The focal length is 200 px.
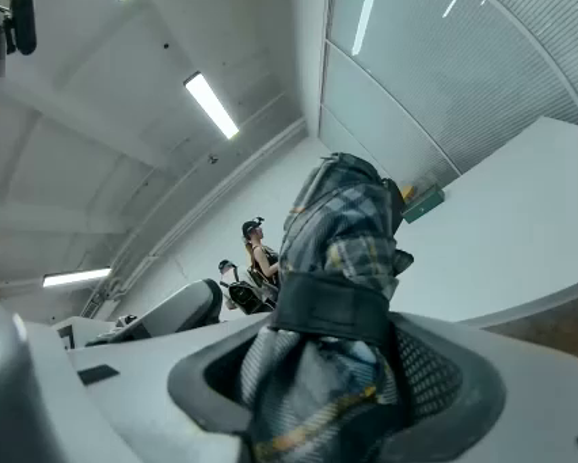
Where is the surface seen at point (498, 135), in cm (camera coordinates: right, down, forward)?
(124.1, -56.6, 74.1)

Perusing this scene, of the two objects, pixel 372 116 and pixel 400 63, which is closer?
pixel 400 63

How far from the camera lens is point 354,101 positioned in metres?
1.796

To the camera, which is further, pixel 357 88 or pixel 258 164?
pixel 258 164

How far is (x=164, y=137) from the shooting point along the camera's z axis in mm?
2769

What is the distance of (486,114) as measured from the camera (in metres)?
0.731

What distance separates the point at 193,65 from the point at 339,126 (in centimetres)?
207.0

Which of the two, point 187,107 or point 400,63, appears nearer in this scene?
point 400,63

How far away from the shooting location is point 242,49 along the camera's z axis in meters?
2.172

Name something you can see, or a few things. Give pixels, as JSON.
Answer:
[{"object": "table", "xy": [555, 220]}, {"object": "umbrella", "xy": [326, 261]}]

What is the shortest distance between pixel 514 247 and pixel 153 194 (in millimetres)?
4532

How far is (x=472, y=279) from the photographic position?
351mm

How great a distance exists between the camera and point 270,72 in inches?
108.19

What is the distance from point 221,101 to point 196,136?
707 mm

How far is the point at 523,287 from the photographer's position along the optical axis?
0.215 metres

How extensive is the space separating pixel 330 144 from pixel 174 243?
137.59 inches

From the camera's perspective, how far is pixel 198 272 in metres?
3.887

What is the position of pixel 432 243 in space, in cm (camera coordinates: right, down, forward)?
(51.7, 5.8, 63.5)
